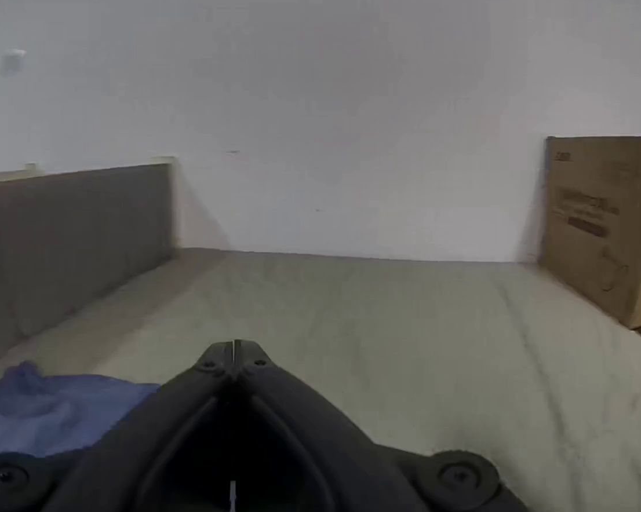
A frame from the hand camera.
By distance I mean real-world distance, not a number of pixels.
Tell me how far it is between the point at (166, 23) and the point at (309, 134).

771 millimeters

Can you estimate how far the point at (58, 409) is from the point at (436, 141)?

1299 millimeters

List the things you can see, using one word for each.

Box, cloth, wall, panel, surface, gripper

How far back from the lens is the point at (309, 134)?

1150 millimeters

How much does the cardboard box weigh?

Can't tell from the photo.

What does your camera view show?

Your dark gripper is over a pale, marbled surface with a blue cloth at the lower left, a grey panel on the left, a brown cardboard box on the right and a plain white wall behind.

Pick the nearer of the point at (58, 409) and the point at (166, 23).

The point at (58, 409)

